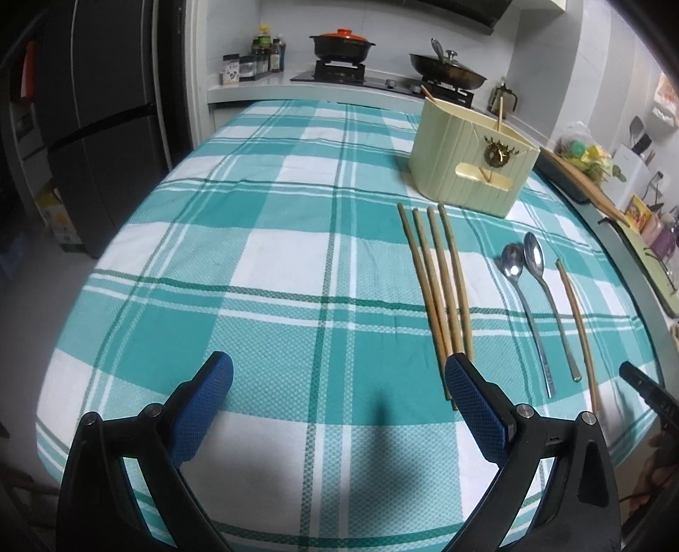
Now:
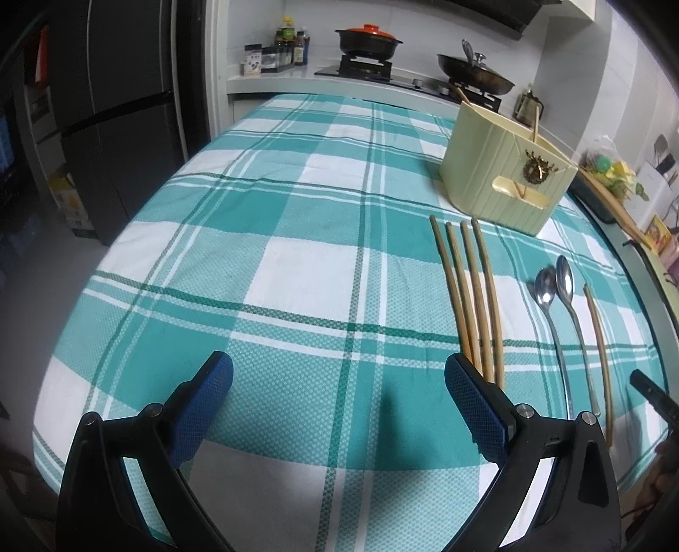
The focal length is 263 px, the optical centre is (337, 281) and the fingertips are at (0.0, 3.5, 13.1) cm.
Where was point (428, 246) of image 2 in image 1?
[395, 230]
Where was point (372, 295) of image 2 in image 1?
[343, 273]
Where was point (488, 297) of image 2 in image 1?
[453, 271]
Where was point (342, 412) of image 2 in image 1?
[319, 372]
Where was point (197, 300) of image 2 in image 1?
[189, 286]
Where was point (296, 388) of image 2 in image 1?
[277, 353]
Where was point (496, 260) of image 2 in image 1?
[462, 239]
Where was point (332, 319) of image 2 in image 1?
[307, 294]
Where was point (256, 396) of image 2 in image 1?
[241, 362]
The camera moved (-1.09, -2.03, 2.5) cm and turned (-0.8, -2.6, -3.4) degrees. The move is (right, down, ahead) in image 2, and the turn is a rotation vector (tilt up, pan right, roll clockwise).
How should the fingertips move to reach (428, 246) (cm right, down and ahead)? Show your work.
In image 1: (395, 230)
Lens distortion: too large to triangulate
Depth ≈ 24.5 cm
Right of the camera ≈ 8.9 cm
Down from the camera ≈ -3.4 cm
Offset = (right, down, depth) - fingertips = (8.9, -3.4, 24.5) - (0.0, 3.5, 13.1) = (8.9, -6.9, 11.4) cm
If I closed now, would that point be between the fingertips? no
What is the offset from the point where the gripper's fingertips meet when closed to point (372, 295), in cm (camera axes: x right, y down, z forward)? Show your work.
In image 1: (343, 273)
Lens distortion: small
With the camera's turn undone = (343, 273) rotated by (0.8, 2.6, 3.4) degrees = (356, 270)
Shift in y = 270 - 295 = -25 px
Pixels from centre = 270 - 281 = -11 px
Depth = (focal length * move down - pixels from centre * move ahead) / shift = (263 * (-2.03) - (-11) * 2.5) / (-25) = (-533.89 - (-27.5)) / (-25) = -506.39 / (-25) = 20.3 cm
Right of the camera = (x - centre x) * depth / focal length = (372 - 337) * 20.3 / 263 = 2.7 cm
Down from the camera = (y - centre y) * depth / focal length = (295 - 281) * 20.3 / 263 = 1.1 cm
Offset = (right, down, depth) - fingertips = (2.7, 1.1, 20.3) - (0.0, 3.5, 13.1) = (2.7, -2.4, 7.2) cm
If I closed now, would that point be between the fingertips? no
